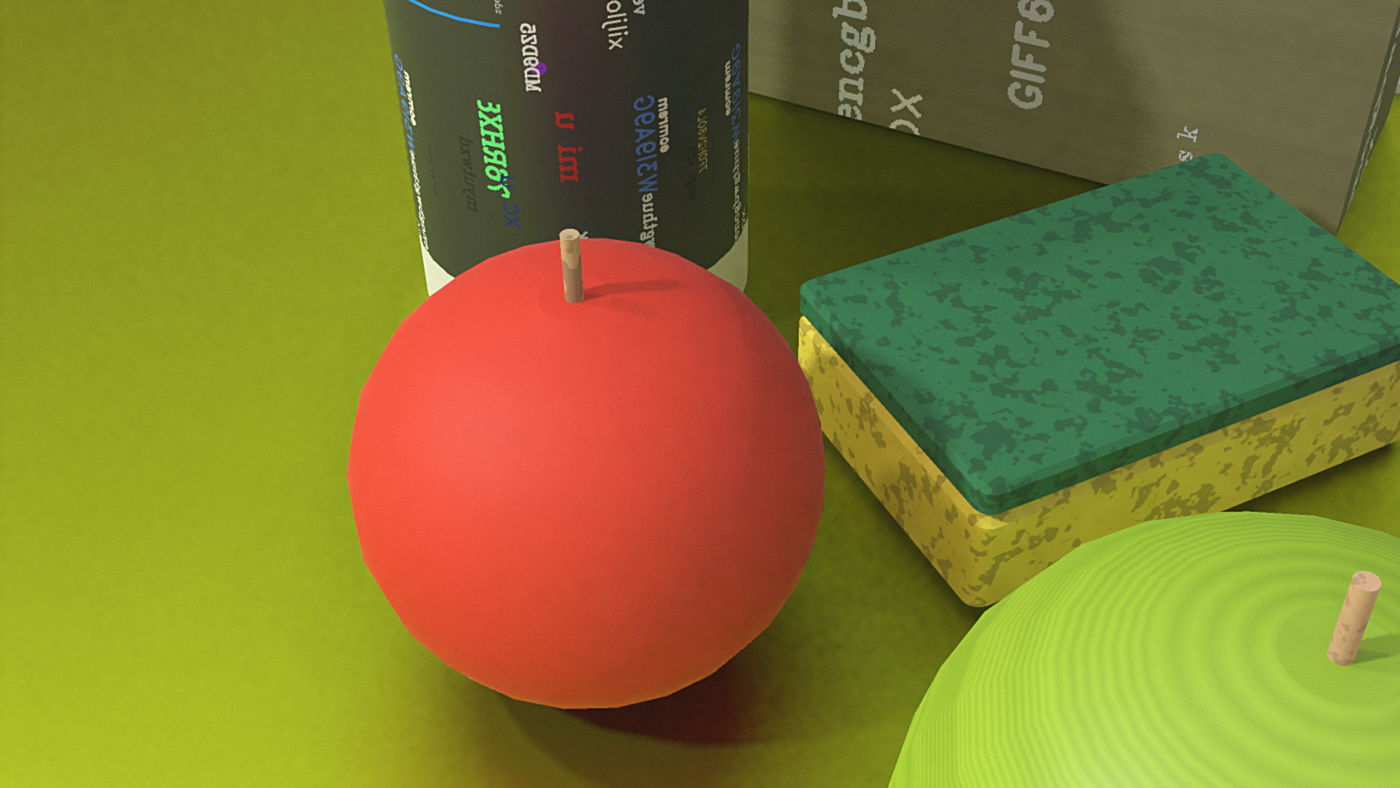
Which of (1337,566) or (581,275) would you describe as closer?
(1337,566)

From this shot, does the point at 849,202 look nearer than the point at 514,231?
No

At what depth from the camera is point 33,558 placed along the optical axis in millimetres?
276

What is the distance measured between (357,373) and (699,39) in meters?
0.090

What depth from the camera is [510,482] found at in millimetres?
211

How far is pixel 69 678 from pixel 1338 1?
9.67 inches

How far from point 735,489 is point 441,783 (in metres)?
0.064

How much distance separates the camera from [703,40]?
0.277 m

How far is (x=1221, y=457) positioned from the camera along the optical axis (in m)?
0.266

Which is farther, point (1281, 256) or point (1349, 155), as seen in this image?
point (1349, 155)

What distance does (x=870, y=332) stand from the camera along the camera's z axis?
0.273 metres

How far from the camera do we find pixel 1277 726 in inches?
6.03

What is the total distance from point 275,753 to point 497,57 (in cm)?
11.2

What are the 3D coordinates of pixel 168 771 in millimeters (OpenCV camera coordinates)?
(-77, 54, 243)

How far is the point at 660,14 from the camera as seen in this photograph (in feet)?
0.877

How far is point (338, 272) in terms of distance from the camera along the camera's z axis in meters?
0.334

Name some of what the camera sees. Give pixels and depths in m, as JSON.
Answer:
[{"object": "sponge", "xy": [1100, 368], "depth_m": 0.265}]

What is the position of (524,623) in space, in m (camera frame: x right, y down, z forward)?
(-0.022, 0.029, 0.215)
